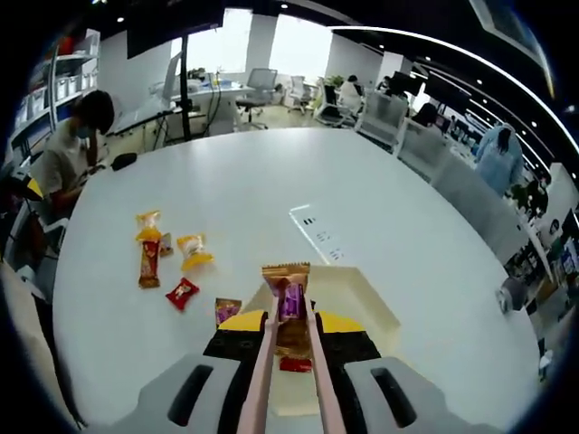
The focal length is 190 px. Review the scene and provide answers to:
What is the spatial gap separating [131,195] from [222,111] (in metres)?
2.139

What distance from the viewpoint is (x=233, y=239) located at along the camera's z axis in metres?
0.305

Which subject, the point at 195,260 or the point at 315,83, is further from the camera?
the point at 315,83

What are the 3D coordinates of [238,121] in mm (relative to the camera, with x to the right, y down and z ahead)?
(-627, -1171, 1913)

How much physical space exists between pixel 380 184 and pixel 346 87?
115.63 inches

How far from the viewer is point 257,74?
213.4cm

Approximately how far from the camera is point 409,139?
1280mm

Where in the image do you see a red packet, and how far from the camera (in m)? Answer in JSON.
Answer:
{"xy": [295, 363], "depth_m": 0.176}

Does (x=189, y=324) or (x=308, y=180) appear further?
(x=308, y=180)

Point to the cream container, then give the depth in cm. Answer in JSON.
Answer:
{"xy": [362, 294], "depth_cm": 25.0}

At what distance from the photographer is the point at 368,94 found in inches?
61.20

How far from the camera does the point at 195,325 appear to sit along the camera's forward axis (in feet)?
0.652

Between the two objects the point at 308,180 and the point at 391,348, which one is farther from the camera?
the point at 308,180

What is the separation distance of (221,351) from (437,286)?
40.1 centimetres

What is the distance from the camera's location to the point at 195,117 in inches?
114.83

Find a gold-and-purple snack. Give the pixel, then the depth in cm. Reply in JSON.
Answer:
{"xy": [288, 294], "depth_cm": 13.0}

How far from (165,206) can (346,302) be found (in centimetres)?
37.9

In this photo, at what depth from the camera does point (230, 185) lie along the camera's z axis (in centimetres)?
40.2

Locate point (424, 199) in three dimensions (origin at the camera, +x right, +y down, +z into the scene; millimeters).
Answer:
(431, -79, 516)

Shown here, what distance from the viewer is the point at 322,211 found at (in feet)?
1.274
